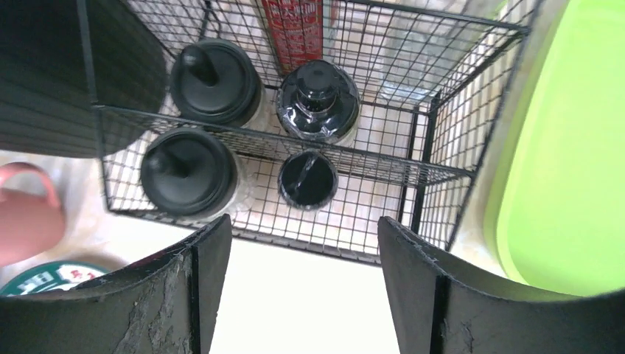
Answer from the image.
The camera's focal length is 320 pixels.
Prompt: Would pushing the black lid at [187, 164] toward the gripper mean moving it rightward in the camera's view?
A) no
B) yes
Response: B

Prompt: Facing the lens head-on, would the black lid be off to your right or left?
A) left
B) right
Response: B

